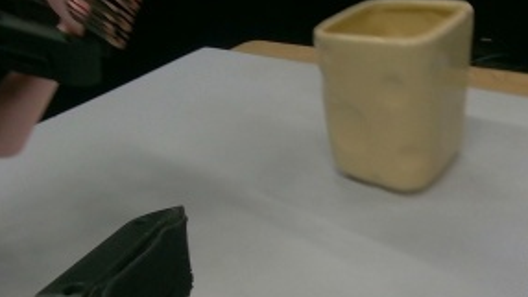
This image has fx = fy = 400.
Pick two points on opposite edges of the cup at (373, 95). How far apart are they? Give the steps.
Real size ≈ 9.6 cm
Edges: (324, 95), (466, 95)
Size in the image = 466 − 324 = 142 px
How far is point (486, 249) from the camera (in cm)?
23.8
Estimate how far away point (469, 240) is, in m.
0.246
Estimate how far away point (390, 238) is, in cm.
25.7
